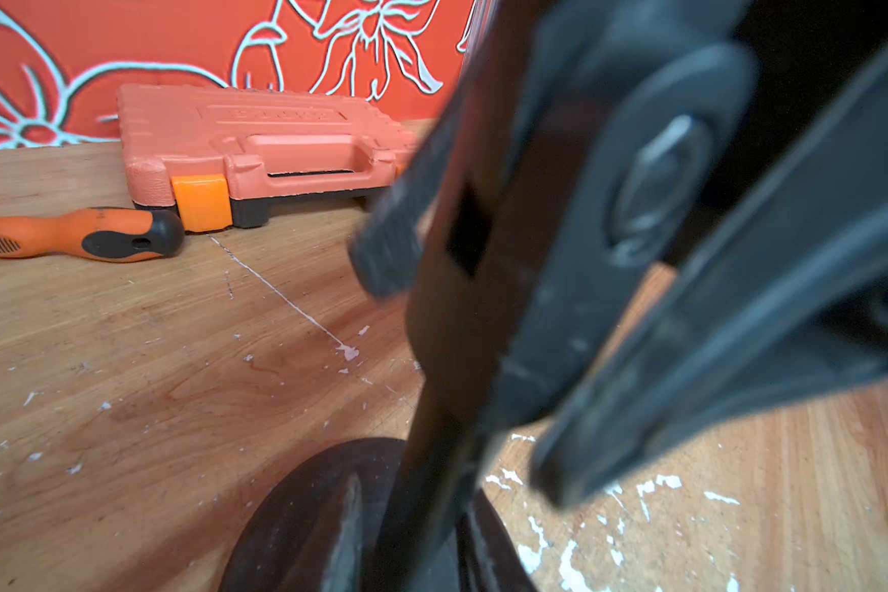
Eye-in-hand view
[INFO] the orange screwdriver side relative to gripper (left/right): left
[INFO] the orange tool case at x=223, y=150 distance from fingertips (cm): 27
[INFO] measured depth of the orange screwdriver (cm): 21
